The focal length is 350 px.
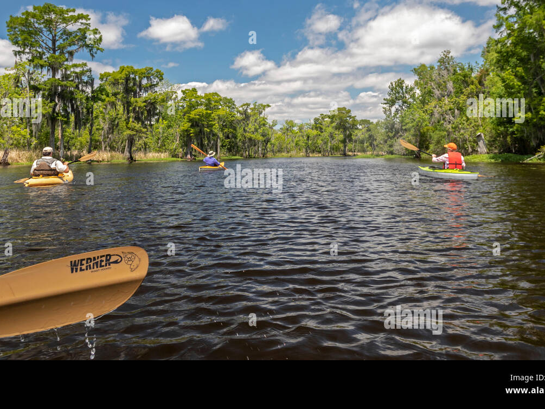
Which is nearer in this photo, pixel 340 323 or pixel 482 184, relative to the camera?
pixel 340 323

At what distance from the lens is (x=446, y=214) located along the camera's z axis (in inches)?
471

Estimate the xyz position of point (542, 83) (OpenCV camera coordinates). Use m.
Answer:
(28.85, -12.95, 39.61)

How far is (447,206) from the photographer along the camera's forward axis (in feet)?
44.1

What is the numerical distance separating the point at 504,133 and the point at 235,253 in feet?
176

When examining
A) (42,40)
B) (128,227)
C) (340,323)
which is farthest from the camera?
(42,40)

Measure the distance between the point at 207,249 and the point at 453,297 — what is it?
16.2ft

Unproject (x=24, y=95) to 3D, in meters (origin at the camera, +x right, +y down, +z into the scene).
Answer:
(-33.81, -14.82, 46.34)

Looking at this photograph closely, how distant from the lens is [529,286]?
227 inches

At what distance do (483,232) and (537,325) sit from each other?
5438 mm

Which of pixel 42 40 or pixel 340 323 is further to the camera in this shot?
pixel 42 40

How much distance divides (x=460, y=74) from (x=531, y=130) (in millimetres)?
24236

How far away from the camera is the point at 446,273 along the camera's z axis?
6.43 m

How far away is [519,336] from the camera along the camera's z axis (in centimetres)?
424

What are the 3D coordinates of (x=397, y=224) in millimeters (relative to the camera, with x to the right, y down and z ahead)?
(3621, 593, 10484)

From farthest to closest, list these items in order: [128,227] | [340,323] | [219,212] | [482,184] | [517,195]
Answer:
1. [482,184]
2. [517,195]
3. [219,212]
4. [128,227]
5. [340,323]

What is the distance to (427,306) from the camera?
198 inches

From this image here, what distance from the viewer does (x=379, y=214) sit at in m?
12.2

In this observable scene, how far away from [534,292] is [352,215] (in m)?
6.69

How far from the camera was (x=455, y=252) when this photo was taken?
7696mm

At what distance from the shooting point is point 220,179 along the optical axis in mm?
28044

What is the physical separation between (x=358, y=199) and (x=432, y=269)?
9.69m

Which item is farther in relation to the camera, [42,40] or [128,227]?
[42,40]
